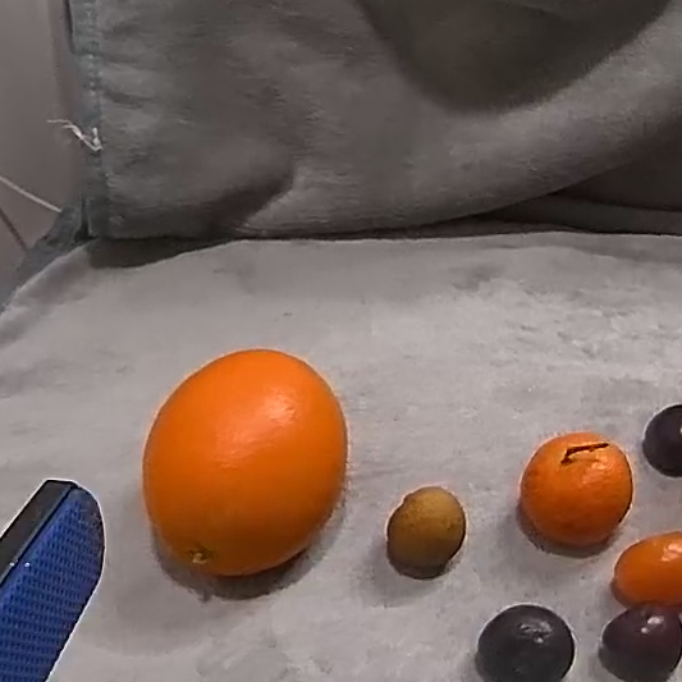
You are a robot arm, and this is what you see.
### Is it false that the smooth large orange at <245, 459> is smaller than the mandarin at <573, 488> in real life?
yes

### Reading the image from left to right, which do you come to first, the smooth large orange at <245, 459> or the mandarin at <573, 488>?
the smooth large orange

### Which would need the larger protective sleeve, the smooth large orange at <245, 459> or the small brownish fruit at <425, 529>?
the smooth large orange

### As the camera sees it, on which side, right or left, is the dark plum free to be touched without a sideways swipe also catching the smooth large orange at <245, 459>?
right

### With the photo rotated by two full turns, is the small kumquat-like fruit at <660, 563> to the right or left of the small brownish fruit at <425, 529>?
right

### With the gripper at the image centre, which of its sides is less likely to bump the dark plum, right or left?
left

